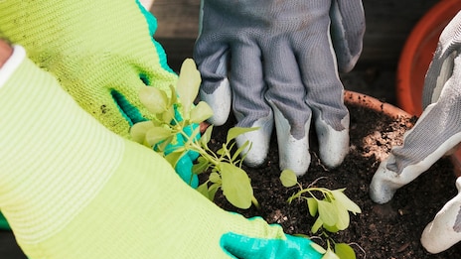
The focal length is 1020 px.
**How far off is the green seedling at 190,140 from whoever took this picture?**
76.4 centimeters

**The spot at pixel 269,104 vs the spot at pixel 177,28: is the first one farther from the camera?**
No

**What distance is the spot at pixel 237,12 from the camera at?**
87.1 centimeters

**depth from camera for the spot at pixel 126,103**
86.9 centimeters

